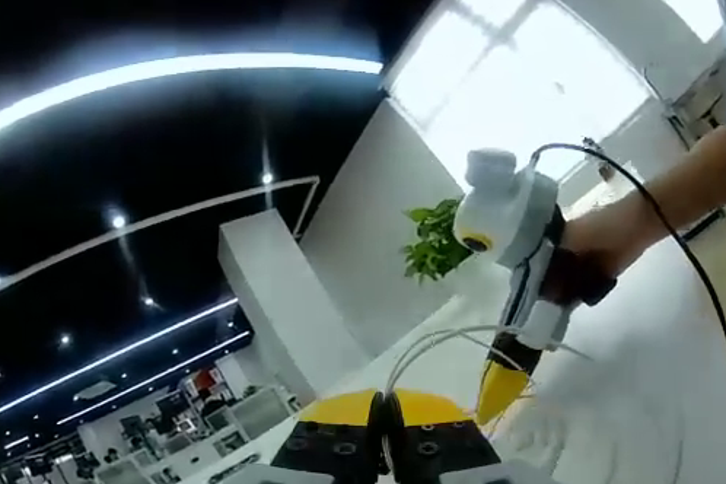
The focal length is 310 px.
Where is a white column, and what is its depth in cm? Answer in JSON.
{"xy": [306, 343], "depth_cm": 275.0}
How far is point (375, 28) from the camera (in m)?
2.182
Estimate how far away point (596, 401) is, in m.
0.141
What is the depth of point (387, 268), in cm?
348.8
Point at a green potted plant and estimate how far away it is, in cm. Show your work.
Position in the image: (436, 252)
Endpoints: (426, 208), (441, 275)
Size in pixels = sqrt((441 - 426)**2 + (275 - 208)**2) = 69 px
Real size ~ 22.2 cm
Depth = focal length * real size / size in pixels = 310 * 22.2 / 69 = 99.7 cm
